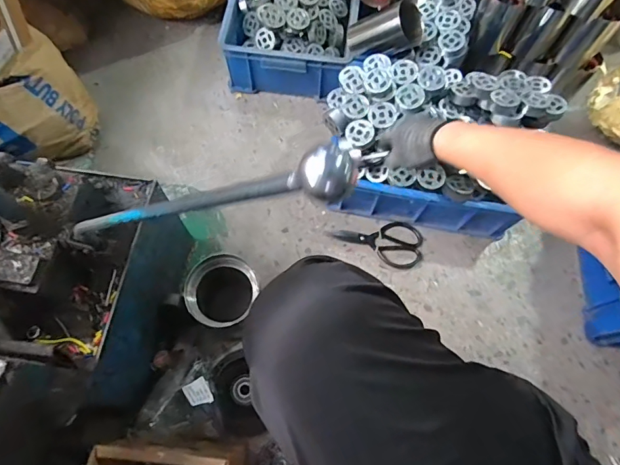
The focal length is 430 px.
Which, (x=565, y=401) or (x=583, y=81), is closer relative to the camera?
(x=565, y=401)

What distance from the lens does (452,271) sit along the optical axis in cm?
90.8

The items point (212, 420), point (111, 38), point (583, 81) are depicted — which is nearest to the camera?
point (212, 420)

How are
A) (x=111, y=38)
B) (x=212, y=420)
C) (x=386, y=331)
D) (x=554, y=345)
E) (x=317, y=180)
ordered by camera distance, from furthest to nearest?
1. (x=111, y=38)
2. (x=554, y=345)
3. (x=212, y=420)
4. (x=386, y=331)
5. (x=317, y=180)

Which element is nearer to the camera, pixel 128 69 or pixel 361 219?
pixel 361 219

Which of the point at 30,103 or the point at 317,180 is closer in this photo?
the point at 317,180

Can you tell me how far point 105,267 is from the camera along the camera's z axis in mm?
638

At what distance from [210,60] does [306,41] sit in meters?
0.267

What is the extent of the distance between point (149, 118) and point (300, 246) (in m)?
0.492

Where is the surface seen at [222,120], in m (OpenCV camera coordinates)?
(-0.213, -0.274, 1.024)

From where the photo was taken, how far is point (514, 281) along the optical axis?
91.1 cm

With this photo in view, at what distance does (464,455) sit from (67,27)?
1.268 meters

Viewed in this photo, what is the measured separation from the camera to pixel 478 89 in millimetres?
800

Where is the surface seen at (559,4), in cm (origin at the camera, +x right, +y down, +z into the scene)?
(50.1, -45.8, 84.3)

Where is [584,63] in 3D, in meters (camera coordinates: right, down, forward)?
(0.625, -0.386, 0.965)

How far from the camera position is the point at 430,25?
2.922 ft

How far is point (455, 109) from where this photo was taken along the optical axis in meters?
0.826

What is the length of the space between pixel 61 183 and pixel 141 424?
0.411 metres

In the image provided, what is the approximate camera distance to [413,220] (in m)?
0.917

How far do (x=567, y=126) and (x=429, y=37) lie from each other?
429mm

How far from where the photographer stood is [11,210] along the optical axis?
47.7 centimetres

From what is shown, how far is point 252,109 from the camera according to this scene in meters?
1.040

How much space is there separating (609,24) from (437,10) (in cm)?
34.6
